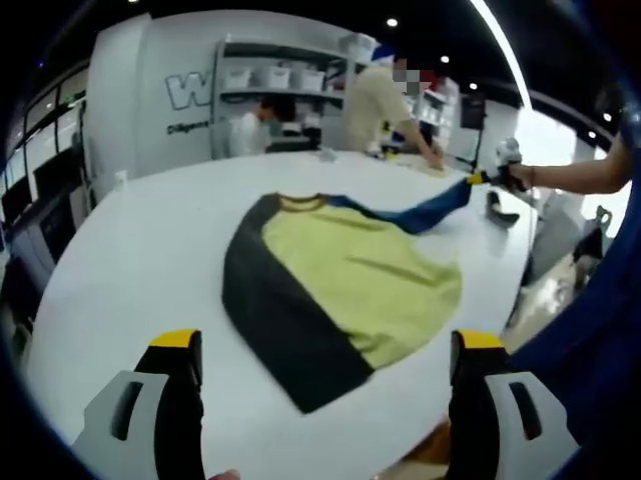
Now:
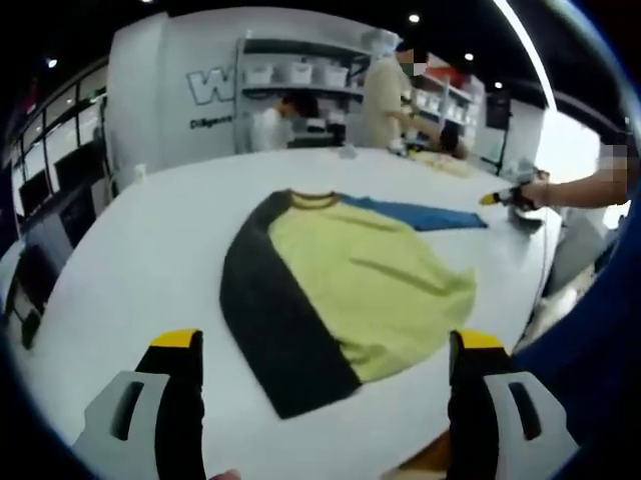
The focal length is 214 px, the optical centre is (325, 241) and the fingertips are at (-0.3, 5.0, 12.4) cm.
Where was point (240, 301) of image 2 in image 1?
[244, 299]
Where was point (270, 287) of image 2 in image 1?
[272, 285]
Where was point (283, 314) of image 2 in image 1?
[288, 311]
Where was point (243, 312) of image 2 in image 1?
[248, 310]
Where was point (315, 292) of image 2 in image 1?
[316, 289]
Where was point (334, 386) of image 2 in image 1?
[348, 375]
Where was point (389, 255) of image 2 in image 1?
[378, 252]
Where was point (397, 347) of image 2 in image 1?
[400, 334]
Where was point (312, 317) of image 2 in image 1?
[318, 312]
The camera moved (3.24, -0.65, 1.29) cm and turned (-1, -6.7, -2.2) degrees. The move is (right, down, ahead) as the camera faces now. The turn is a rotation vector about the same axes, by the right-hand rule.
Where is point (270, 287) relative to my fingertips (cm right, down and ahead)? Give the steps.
Match in image 1: (272, 285)
Lens distortion: small
With the camera's turn undone = (272, 285) rotated by (1, 6.7, 2.2) degrees = (297, 279)
Shift in x = 297 - 270 = 27 px
Pixels from centre = 297 - 325 = -28 px
Depth = (focal length × move right - pixels from centre × move ahead) / shift = (214 × 3.24 - (-28) × 1.29) / 27 = (693.36 - (-36.12)) / 27 = 729.48 / 27 = 27.0 cm
Right of the camera ≈ -7.2 cm
Down from the camera ≈ 6.1 cm
Offset = (right, down, depth) - fingertips = (-7.2, 6.1, 27.0) - (-0.3, 5.0, 12.4) = (-6.9, 1.1, 14.6) cm
If I closed now, would that point be between the fingertips? no
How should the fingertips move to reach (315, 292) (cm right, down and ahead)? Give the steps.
Match in image 1: (316, 289)
Lens distortion: small
With the camera's turn undone = (316, 289) rotated by (1, 6.7, 2.2) degrees = (339, 285)
Shift in x = 339 - 315 = 24 px
Pixels from centre = 339 - 325 = 14 px
Depth = (focal length × move right - pixels from centre × move ahead) / shift = (214 × 3.24 - 14 × 1.29) / 24 = (693.36 - 18.06) / 24 = 675.3 / 24 = 28.1 cm
Right of the camera ≈ -1.3 cm
Down from the camera ≈ 6.9 cm
Offset = (right, down, depth) - fingertips = (-1.3, 6.9, 28.1) - (-0.3, 5.0, 12.4) = (-1.0, 1.9, 15.7) cm
If I closed now, would that point be between the fingertips? no
